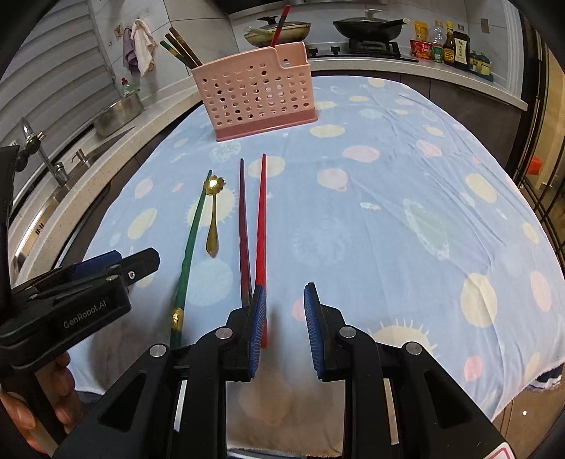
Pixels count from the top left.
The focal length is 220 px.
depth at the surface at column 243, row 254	0.189 m
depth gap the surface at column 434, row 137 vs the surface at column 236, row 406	0.151 m
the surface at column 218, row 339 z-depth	0.075 m
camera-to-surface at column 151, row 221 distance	0.249 m
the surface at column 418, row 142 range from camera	0.256 m
